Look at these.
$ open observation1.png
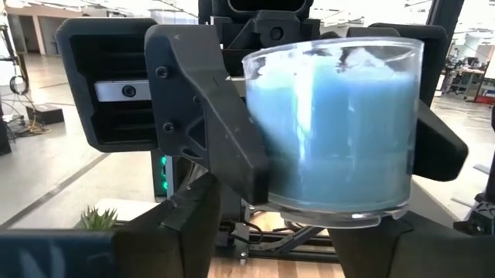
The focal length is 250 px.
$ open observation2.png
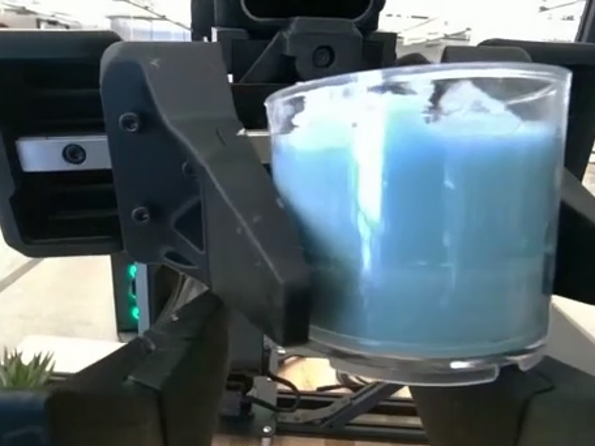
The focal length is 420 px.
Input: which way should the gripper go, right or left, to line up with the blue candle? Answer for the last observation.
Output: right
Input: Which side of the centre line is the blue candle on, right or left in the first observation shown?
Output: right
